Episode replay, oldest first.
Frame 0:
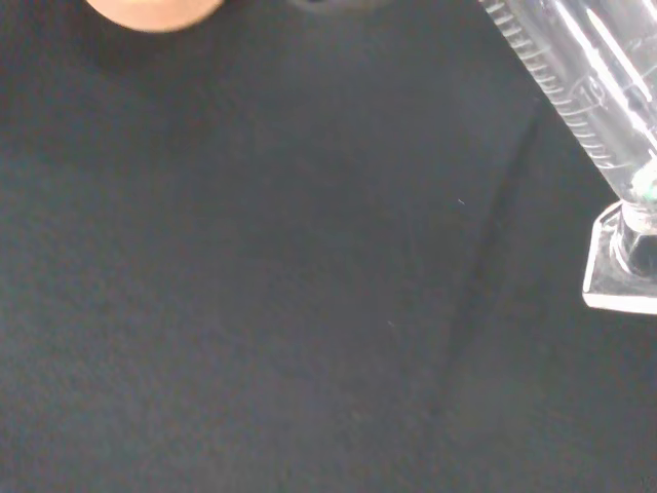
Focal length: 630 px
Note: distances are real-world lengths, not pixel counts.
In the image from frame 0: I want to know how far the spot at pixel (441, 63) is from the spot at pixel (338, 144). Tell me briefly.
About 63 mm, straight-line.
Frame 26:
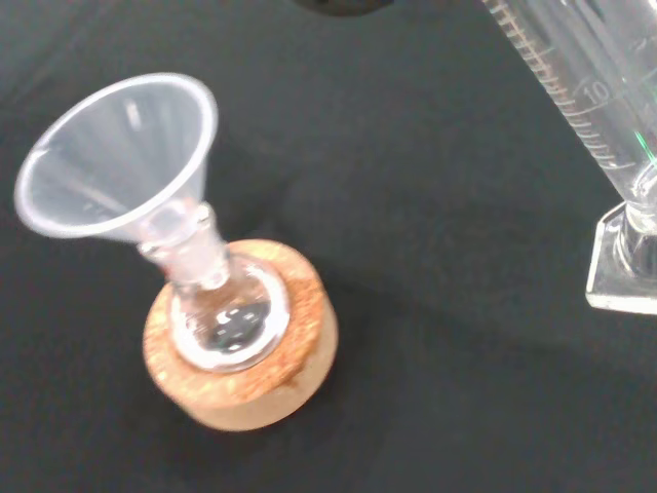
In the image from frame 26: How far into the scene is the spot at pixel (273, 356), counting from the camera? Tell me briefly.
About 251 mm from the camera.
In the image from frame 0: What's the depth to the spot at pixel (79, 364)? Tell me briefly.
Close to 270 mm.
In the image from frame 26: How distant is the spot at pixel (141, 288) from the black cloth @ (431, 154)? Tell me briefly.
That's roughly 170 mm.
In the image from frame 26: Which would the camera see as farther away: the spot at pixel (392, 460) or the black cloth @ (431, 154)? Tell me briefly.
It would be the black cloth @ (431, 154).
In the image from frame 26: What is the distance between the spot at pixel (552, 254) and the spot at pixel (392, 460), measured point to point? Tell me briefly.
It's about 119 mm.
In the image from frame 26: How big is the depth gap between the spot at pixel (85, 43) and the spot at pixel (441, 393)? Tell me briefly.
Estimated 211 mm.
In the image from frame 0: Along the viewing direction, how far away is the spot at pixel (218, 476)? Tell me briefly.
Its depth is about 272 mm.
